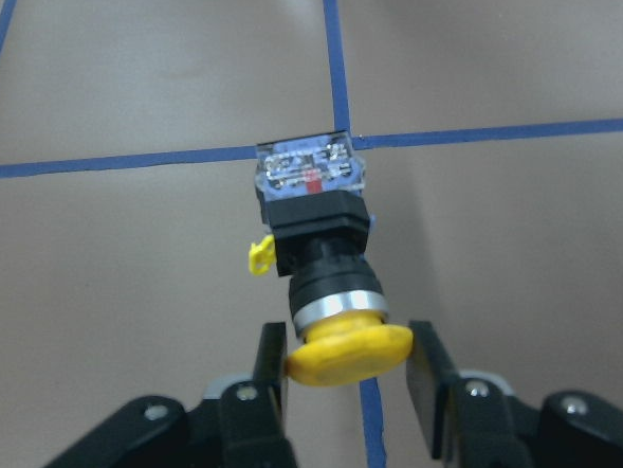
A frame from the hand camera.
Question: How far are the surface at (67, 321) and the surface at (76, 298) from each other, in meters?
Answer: Best guess: 0.013 meters.

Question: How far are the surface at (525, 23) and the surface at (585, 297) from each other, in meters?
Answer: Best guess: 0.205 meters.

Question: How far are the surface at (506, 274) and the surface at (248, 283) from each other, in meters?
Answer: Best guess: 0.141 meters.

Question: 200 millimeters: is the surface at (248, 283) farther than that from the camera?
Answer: yes

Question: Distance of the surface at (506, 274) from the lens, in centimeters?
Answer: Looks like 26.7 centimeters.

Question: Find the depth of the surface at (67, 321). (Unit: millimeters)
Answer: Roughly 263 millimeters.

